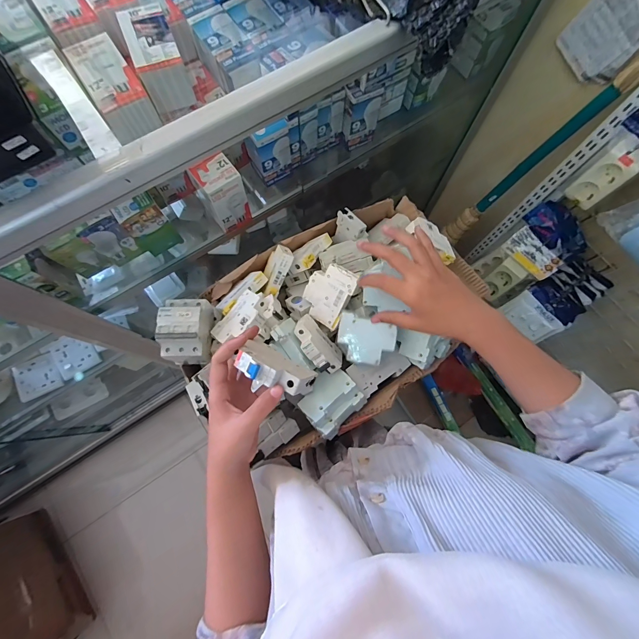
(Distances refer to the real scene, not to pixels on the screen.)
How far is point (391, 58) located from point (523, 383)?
537mm

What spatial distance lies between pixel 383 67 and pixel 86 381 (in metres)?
1.054

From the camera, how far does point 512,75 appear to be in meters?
0.714

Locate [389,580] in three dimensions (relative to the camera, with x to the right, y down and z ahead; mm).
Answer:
(42, 157, 194)

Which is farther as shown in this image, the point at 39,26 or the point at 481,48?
the point at 481,48

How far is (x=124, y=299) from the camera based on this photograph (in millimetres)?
758

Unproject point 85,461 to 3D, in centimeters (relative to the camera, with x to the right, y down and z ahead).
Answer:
(-103.8, 63.1, 143.0)

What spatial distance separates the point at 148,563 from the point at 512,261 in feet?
6.719

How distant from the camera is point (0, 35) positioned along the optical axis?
0.416m

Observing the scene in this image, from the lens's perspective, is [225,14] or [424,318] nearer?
[424,318]

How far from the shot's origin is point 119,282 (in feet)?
2.599

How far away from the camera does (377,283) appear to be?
35.9cm

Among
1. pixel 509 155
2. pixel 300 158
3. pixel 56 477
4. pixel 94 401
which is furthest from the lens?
pixel 56 477

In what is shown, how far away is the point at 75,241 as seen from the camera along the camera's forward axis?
0.513 m

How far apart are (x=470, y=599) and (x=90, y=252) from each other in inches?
25.74

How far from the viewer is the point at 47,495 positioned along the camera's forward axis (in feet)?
4.159

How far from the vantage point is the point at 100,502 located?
4.891 feet

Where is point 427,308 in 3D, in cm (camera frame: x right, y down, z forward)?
(11.4, -1.1, 34.1)

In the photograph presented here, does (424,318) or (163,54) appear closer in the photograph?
(424,318)

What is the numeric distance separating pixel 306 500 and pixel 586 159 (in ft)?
2.559

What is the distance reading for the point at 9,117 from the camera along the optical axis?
30.2 centimetres

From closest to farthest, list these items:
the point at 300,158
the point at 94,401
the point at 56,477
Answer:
the point at 300,158 < the point at 94,401 < the point at 56,477

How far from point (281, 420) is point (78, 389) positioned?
0.815 meters
